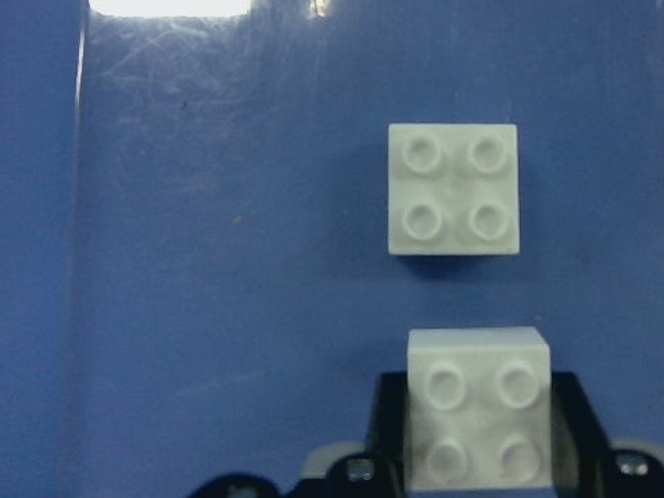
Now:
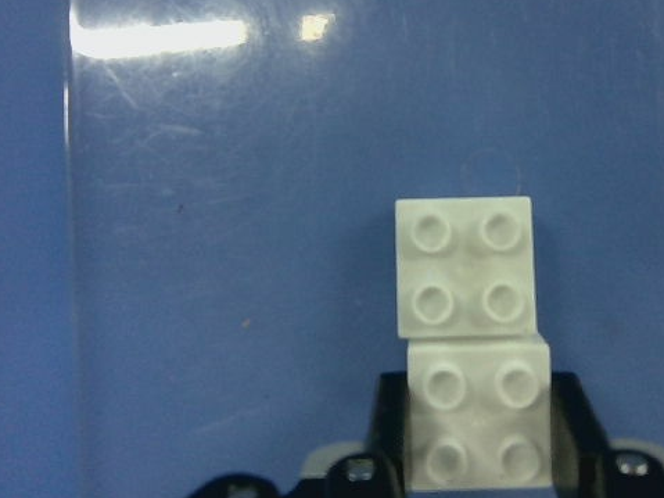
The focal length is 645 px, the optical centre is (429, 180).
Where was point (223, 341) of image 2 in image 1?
[217, 251]
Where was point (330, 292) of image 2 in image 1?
[322, 210]
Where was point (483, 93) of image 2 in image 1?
[478, 31]
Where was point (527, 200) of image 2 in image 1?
[513, 127]
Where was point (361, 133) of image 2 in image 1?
[359, 62]
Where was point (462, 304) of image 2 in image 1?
[449, 222]
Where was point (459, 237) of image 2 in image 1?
[448, 160]
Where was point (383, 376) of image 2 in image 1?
on the gripper
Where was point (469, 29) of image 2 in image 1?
out of view
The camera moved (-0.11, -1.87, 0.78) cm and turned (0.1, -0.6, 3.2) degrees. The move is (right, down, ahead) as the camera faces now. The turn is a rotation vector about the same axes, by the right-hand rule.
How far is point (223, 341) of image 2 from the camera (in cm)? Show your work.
Same point in image 1: (217, 251)
Lens distortion: small
Corrected for the turn = (217, 251) rotated by (-0.1, 0.6, -3.2) degrees = (229, 263)
Parallax in y = 263 − 341 = -78 px
Pixels from centre = 263 − 180 = 83 px
Depth = (focal length × move down − pixels from centre × move ahead) / parallax = (645 × (-1.87) − 83 × 0.78) / (-78) = (-1206.15 − 64.74) / (-78) = -1270.89 / (-78) = 16.3 cm
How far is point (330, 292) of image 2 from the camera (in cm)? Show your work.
Same point in image 1: (322, 210)
Lens distortion: small
Corrected for the turn = (322, 210) rotated by (-0.1, 0.6, -3.2) degrees = (331, 217)
Parallax in y = 217 − 292 = -75 px
Pixels from centre = 217 − 180 = 37 px
Depth = (focal length × move down − pixels from centre × move ahead) / parallax = (645 × (-1.87) − 37 × 0.78) / (-75) = (-1206.15 − 28.86) / (-75) = -1235.01 / (-75) = 16.5 cm
